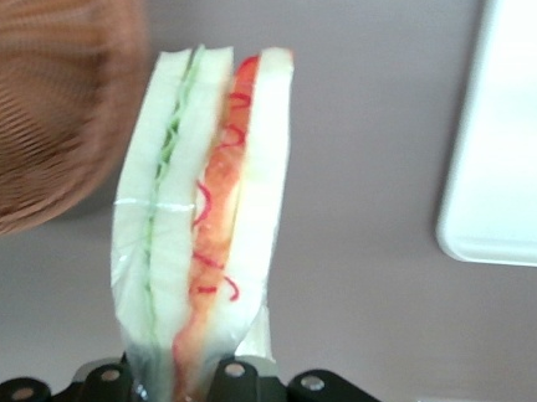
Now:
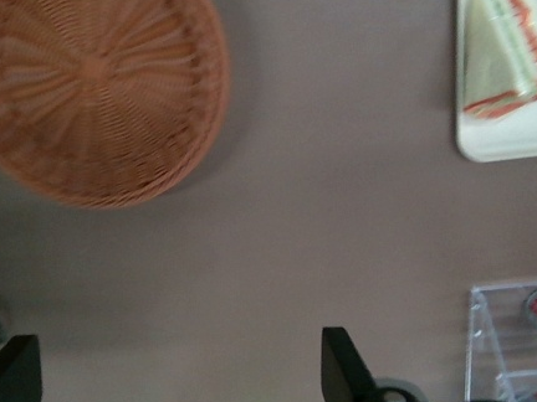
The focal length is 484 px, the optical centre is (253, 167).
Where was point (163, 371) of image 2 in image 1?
out of view
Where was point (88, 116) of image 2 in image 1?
out of view
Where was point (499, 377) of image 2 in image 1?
out of view
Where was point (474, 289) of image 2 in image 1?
out of view
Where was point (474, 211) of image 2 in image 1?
[439, 315]
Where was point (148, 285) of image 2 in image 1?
[7, 331]
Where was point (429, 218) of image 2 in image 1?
[382, 314]
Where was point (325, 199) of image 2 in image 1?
hidden
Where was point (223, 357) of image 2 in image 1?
out of view
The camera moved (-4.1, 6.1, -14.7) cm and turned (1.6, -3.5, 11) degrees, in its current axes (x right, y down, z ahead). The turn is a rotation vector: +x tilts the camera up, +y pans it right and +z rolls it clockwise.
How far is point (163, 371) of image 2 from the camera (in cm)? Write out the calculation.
Same point in image 1: out of view, so can't triangulate
Depth by eye ≈ 66.4 cm
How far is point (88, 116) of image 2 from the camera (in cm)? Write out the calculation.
Same point in image 1: out of view, so can't triangulate
Depth by eye ≈ 54.5 cm
